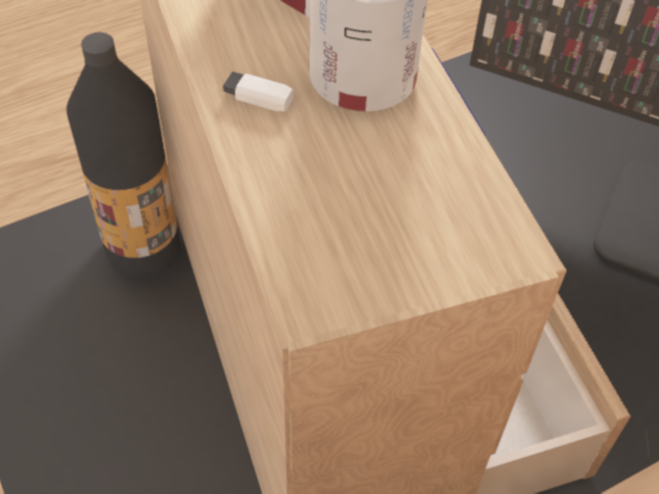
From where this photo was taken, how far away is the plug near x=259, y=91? Around 25.3 inches.
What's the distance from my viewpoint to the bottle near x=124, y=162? Around 36.1 inches.
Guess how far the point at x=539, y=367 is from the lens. Around 37.1 inches.
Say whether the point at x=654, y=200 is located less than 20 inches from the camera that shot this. No.
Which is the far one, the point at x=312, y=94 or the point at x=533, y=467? The point at x=533, y=467.
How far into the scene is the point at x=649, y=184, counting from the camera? Around 45.7 inches.
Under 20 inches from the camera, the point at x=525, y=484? No.
